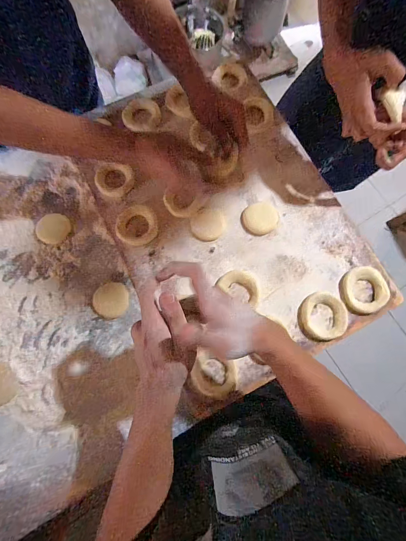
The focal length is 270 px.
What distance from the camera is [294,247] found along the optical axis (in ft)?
1.685

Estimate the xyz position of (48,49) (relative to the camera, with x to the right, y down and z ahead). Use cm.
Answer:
(-25.9, -37.0, 46.0)

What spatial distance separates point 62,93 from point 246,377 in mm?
606

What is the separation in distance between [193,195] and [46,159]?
0.296m

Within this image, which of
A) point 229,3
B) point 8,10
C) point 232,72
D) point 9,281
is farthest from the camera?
point 229,3

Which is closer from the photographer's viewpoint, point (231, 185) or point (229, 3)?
point (231, 185)

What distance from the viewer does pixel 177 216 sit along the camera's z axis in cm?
52.0

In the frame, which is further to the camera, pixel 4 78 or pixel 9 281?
pixel 9 281

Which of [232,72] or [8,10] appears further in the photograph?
[232,72]

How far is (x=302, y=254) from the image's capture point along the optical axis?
512 mm

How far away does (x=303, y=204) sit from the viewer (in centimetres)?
53.3

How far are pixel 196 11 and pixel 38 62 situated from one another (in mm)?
1303

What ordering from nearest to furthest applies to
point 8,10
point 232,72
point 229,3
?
point 8,10 → point 232,72 → point 229,3

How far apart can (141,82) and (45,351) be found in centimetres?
157.1

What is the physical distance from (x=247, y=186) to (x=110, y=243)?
283mm

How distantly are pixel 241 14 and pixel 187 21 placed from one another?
0.280m

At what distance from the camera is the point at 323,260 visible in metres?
0.510

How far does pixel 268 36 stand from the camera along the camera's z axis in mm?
1445

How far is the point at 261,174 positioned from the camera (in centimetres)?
54.2

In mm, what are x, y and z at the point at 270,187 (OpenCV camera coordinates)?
(132, -163, 539)

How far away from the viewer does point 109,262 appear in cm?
50.6

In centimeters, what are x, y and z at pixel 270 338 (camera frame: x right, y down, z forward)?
(7.9, 8.0, 32.5)

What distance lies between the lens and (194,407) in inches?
17.96
